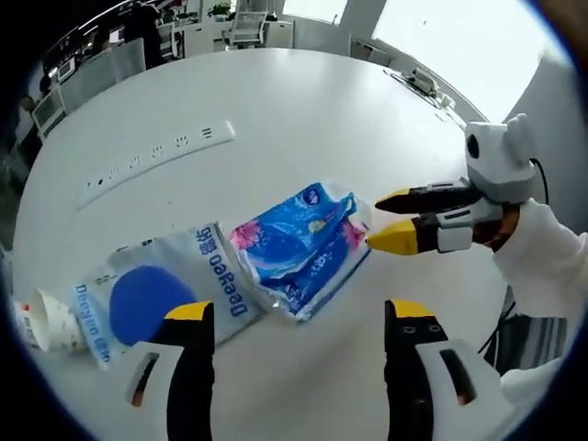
Input: Is pixel (152, 208) nearer than 26 cm to the camera or not?
Output: yes
Input: Is pixel (287, 372) nearer than 30 cm to the camera or not?
Output: yes
Input: Is the white table located at (303, 110) nearer than 20 cm to the camera or not?
Output: no
Input: Is the blue tissue pack located at (300, 245) nearer than 9 cm to the camera or not?
Output: no
Input: Is pixel (271, 62) nearer than 30 cm to the camera or not?
Output: no
